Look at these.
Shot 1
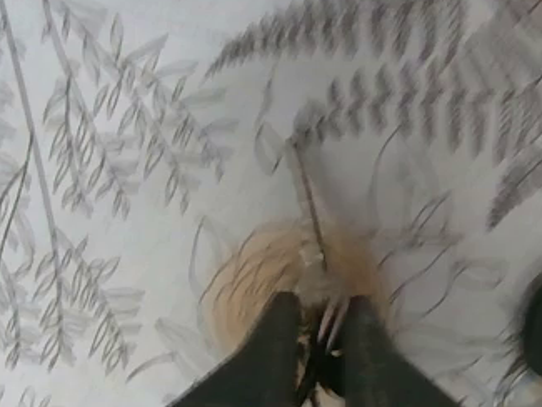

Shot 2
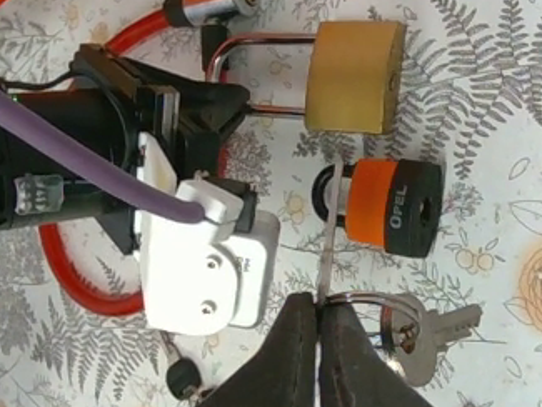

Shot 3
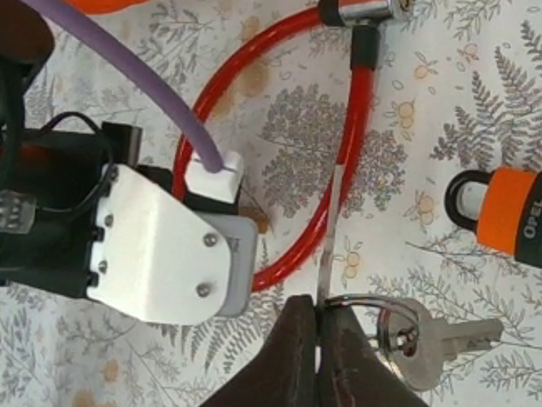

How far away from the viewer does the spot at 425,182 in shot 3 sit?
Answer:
41.3cm from the camera.
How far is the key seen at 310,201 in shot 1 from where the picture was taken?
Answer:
That's 15.4cm.
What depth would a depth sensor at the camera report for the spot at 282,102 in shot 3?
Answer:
50.8cm, roughly.
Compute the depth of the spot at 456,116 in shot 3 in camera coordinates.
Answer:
It's 40.5cm away.
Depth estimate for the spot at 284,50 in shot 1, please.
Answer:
About 15.0cm from the camera.
